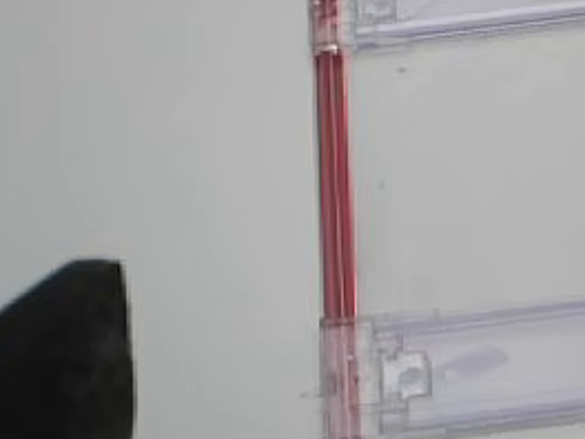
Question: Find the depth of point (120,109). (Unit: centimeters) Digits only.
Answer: 38.9

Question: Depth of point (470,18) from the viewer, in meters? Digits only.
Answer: 0.383

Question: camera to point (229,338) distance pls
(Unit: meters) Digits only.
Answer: 0.346

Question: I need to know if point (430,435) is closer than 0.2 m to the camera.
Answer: no

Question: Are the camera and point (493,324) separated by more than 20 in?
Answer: no

